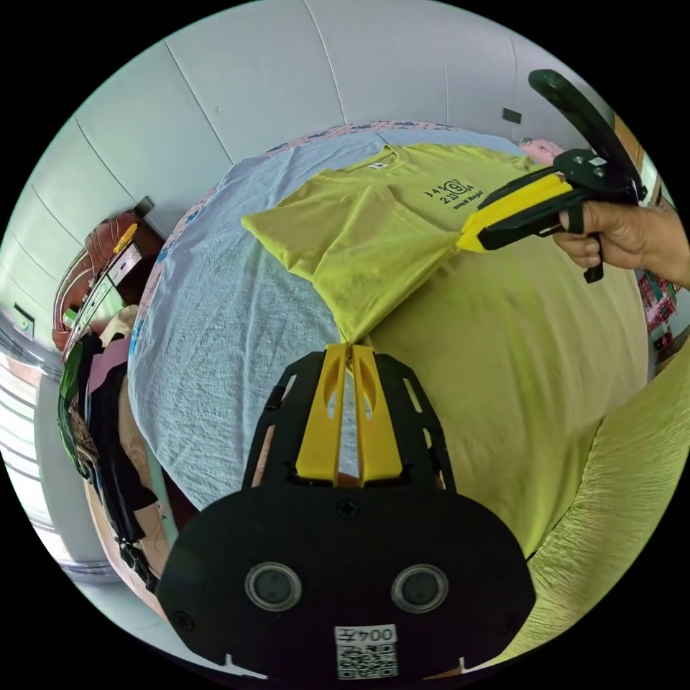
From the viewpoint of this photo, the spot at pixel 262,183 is 15.8 inches away.
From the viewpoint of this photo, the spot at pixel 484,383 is 6.3 inches away.
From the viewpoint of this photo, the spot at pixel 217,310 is 10.1 inches away.
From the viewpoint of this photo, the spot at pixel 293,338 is 8.5 inches away.
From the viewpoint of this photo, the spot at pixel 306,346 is 8.2 inches away.
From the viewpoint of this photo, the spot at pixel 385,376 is 3.9 inches away.
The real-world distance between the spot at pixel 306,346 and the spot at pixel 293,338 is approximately 0.8 inches.
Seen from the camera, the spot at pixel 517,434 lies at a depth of 5.3 inches.
